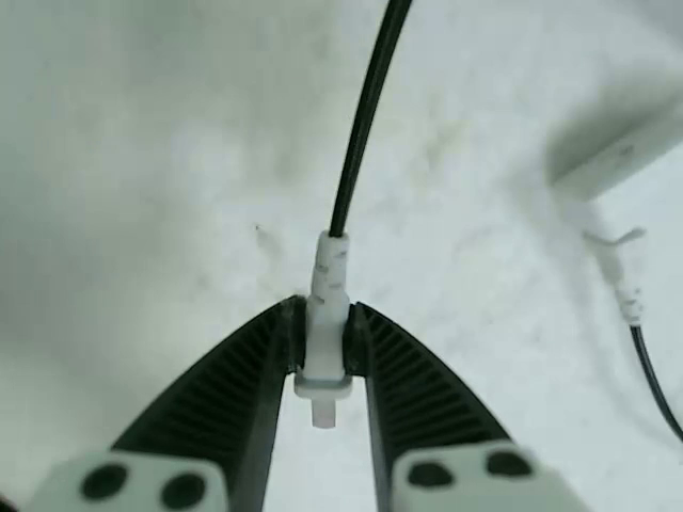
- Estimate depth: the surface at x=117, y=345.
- 0.200 meters
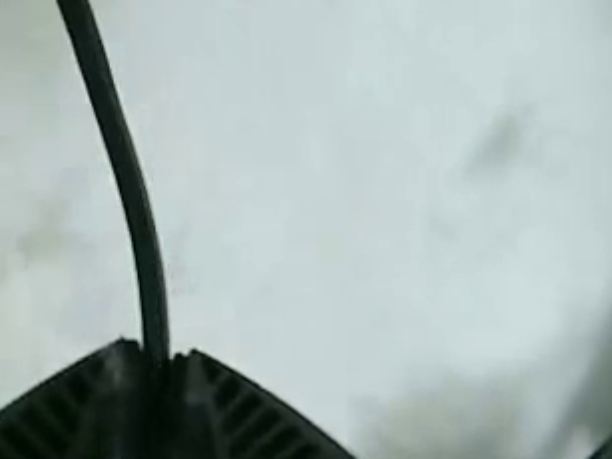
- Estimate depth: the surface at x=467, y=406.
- 0.205 meters
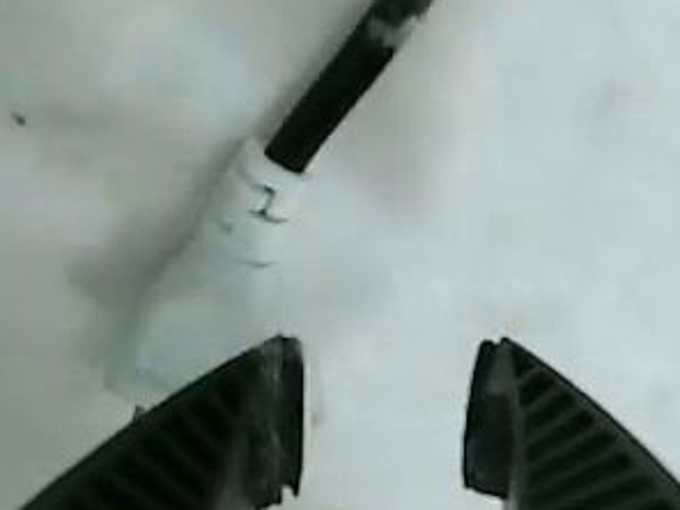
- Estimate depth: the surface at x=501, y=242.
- 0.136 meters
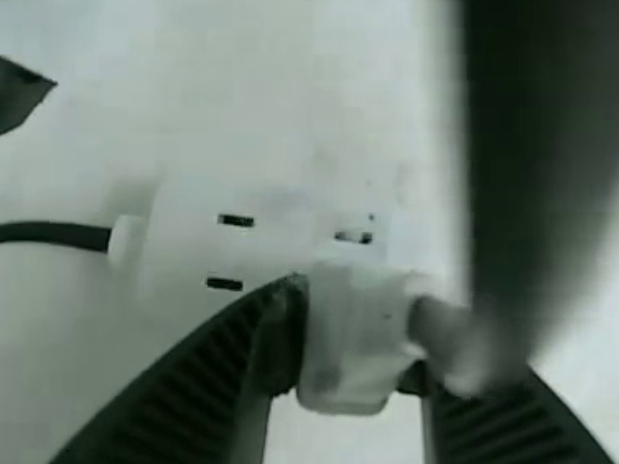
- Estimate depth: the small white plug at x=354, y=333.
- 0.118 meters
